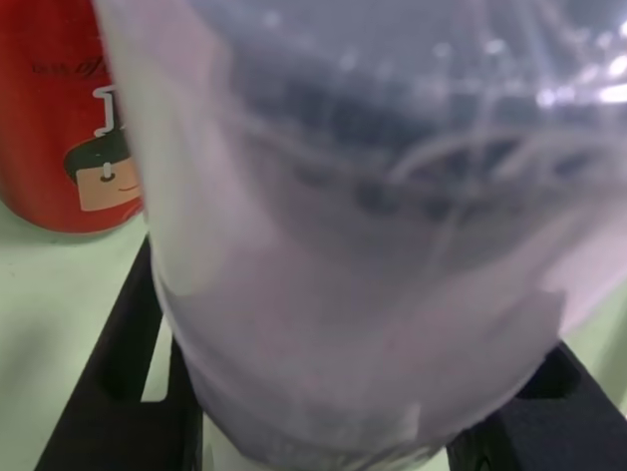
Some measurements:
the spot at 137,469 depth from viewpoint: 9.6 centimetres
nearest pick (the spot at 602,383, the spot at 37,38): The spot at 37,38
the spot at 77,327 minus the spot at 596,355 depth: -3.9 centimetres
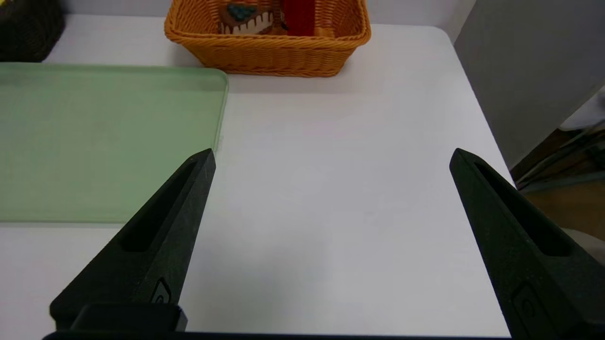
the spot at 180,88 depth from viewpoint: 46.9 centimetres
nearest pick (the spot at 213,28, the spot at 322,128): The spot at 322,128
